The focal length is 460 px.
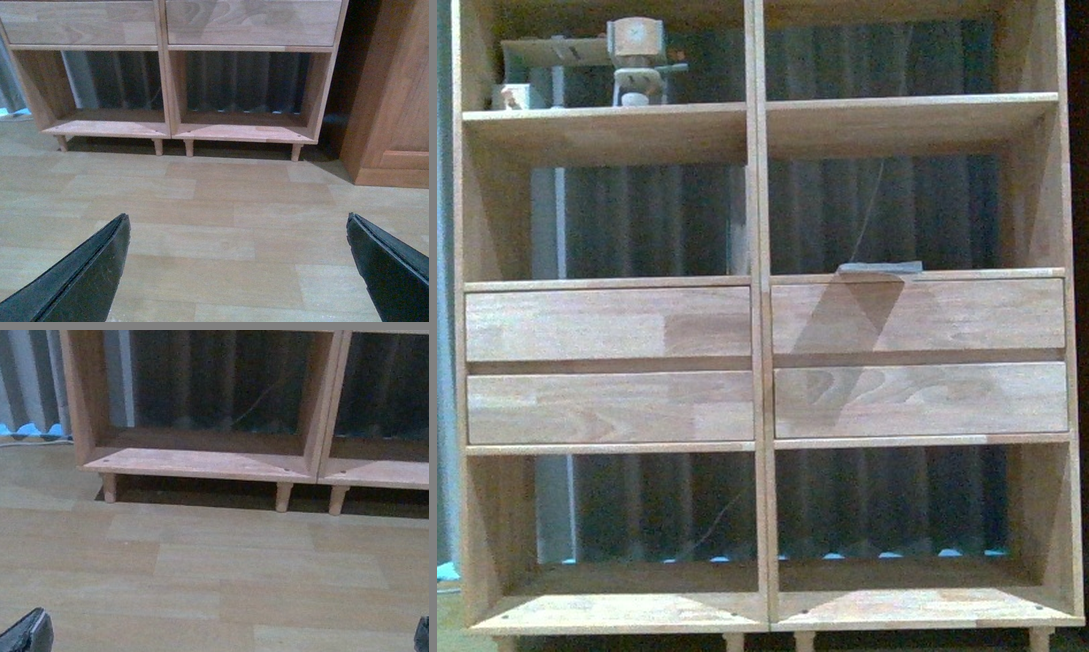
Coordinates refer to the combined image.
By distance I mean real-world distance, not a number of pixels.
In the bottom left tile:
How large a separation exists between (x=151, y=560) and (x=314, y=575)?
13.79 inches

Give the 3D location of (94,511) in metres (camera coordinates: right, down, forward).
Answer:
(-0.306, 0.052, 1.159)

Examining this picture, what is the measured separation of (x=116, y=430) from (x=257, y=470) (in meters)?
0.456

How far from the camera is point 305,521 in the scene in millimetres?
1165

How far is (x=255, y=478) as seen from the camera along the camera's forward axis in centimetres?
115.9

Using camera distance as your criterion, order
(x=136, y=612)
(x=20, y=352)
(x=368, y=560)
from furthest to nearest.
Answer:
(x=20, y=352), (x=368, y=560), (x=136, y=612)

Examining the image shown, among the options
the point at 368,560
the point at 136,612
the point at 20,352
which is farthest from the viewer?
the point at 20,352

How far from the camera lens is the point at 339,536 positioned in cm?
111.2

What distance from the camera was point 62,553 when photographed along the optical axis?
99.1 cm

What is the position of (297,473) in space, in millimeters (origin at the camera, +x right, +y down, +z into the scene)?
(208, -43, 1185)

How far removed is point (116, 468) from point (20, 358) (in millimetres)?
563

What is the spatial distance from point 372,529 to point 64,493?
0.803 metres

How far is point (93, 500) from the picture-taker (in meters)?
1.208

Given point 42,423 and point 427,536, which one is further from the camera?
point 42,423

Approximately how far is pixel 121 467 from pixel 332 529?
1.796 feet

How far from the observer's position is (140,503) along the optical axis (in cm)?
120.1

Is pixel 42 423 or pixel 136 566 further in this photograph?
pixel 42 423

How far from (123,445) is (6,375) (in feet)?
1.679

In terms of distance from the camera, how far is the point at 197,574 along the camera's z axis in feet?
3.122

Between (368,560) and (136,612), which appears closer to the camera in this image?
(136,612)

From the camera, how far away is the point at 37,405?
1.495 metres

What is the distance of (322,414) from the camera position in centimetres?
110.7

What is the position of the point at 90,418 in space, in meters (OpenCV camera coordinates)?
(-0.319, -0.183, 1.182)
